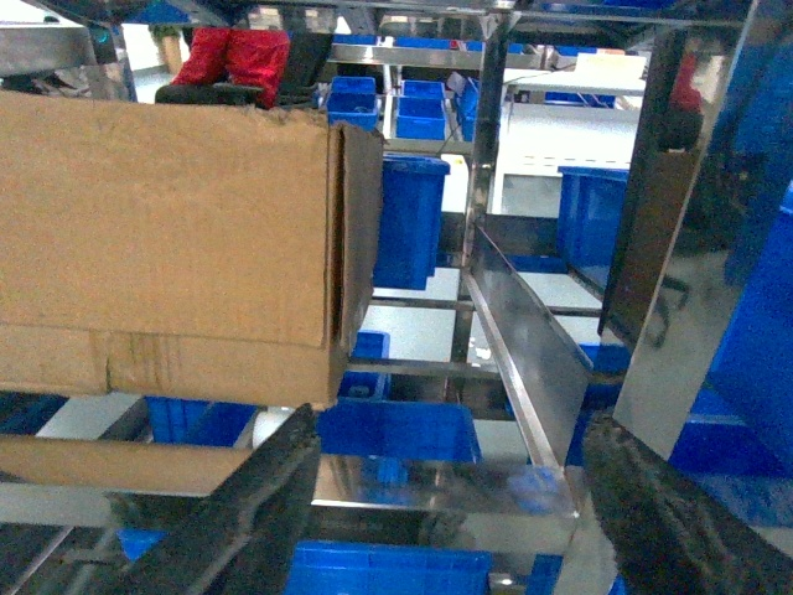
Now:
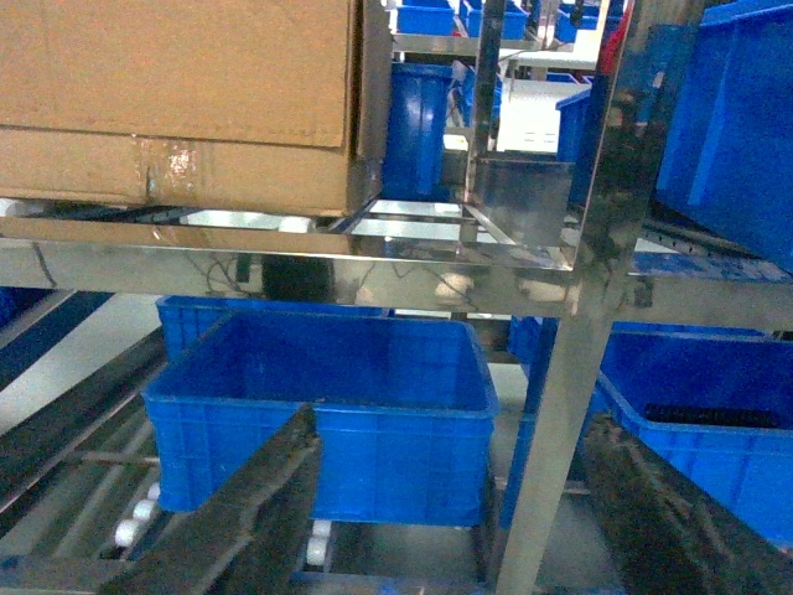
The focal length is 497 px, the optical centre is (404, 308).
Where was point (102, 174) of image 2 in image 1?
[57, 366]
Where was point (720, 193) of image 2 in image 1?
[740, 366]
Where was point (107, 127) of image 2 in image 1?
[60, 322]
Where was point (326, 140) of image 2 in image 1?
[304, 339]
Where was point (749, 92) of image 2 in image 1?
[774, 273]
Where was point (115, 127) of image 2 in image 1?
[69, 322]
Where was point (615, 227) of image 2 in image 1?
hidden
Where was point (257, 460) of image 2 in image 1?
on the gripper
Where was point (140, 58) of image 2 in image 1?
[94, 255]
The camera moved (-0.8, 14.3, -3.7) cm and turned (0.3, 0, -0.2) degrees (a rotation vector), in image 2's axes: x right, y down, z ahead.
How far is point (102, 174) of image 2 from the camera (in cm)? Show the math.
Same point in image 1: (57, 366)
Lens distortion: small
Without the rotation = (57, 366) rotated by (-0.3, 0, 0.2) degrees = (57, 367)
Parallax in y = 367 - 174 = 193 px
Pixels from centre = 367 - 308 = 59 px
Depth = (focal length · move down - pixels from centre · move ahead) / parallax = (497 · 14.3 - 59 · (-3.7)) / 193 = (7107.1 - (-218.3)) / 193 = 7325.4 / 193 = 38.0 cm
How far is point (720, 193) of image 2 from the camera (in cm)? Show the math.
Same point in image 1: (740, 366)
Lens distortion: small
Without the rotation = (740, 366) rotated by (-0.3, 0, 0.2) degrees = (740, 370)
Parallax in y = 370 - 193 = 177 px
Pixels from centre = 370 - 308 = 62 px
Depth = (focal length · move down - pixels from centre · move ahead) / parallax = (497 · 14.3 - 62 · (-3.7)) / 177 = (7107.1 - (-229.4)) / 177 = 7336.5 / 177 = 41.4 cm
